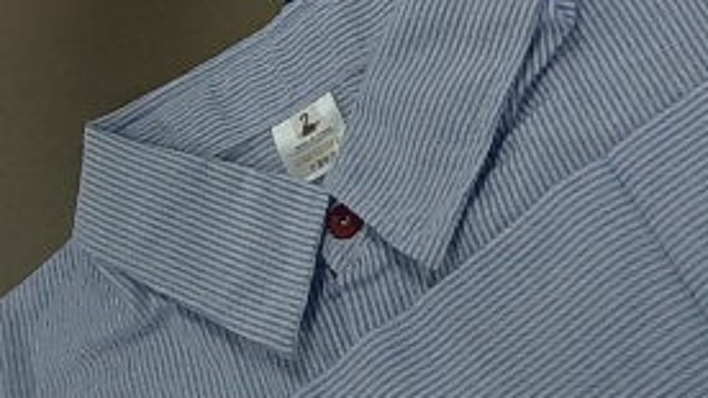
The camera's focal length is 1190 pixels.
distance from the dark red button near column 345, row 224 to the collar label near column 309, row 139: 35 mm
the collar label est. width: 24 mm
